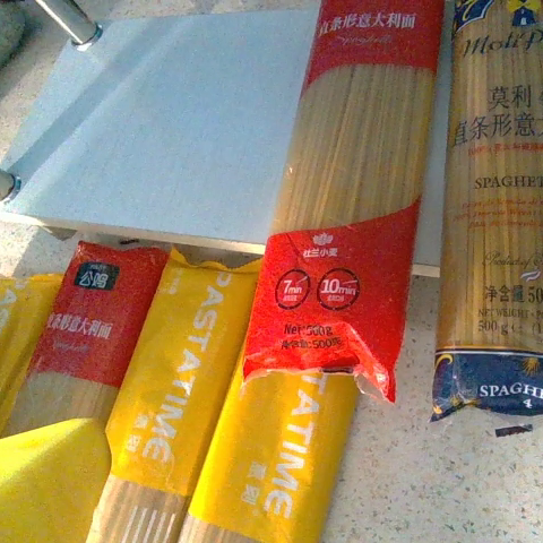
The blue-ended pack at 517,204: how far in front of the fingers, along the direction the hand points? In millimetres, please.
Roughly 133 millimetres
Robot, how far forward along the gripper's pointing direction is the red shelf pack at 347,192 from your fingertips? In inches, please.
Roughly 6.3 inches
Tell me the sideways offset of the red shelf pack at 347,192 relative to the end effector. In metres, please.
Right by 0.012 metres
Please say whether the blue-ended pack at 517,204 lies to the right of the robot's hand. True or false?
True
